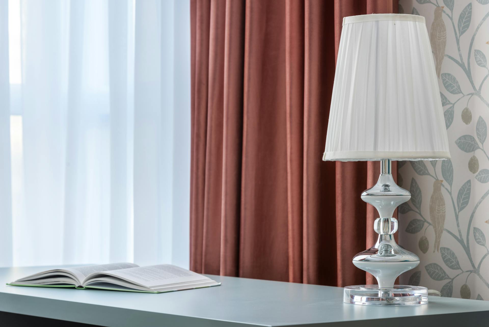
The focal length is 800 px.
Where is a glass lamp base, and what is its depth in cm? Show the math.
Location: (385, 295)
Opposite edges: (343, 295), (427, 296)
Apparent size = sqrt((427 - 343)^2 + (296 - 295)^2) = 84 px
Physical size: about 12.7 cm
Distance = focal length * physical size / apparent size = 800 * 12.7 / 84 = 121.0 cm
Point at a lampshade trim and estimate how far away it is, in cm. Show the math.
Location: (384, 156)
Opposite edges: (323, 156), (450, 156)
Apparent size = 450 - 323 = 127 px
Physical size: about 19.0 cm
Distance = focal length * physical size / apparent size = 800 * 19.0 / 127 = 119.7 cm
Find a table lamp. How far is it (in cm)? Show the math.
Location: (385, 133)
Opposite edges: (385, 13), (385, 303)
Apparent size = 303 - 13 = 290 px
Physical size: about 44.3 cm
Distance = focal length * physical size / apparent size = 800 * 44.3 / 290 = 122.2 cm
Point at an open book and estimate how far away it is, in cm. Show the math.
Location: (120, 278)
Opposite edges: (9, 283), (220, 283)
Apparent size = 220 - 9 = 211 px
Physical size: about 37.6 cm
Distance = focal length * physical size / apparent size = 800 * 37.6 / 211 = 142.6 cm
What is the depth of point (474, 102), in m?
1.477
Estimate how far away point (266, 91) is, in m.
1.783
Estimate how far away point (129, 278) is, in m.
1.374
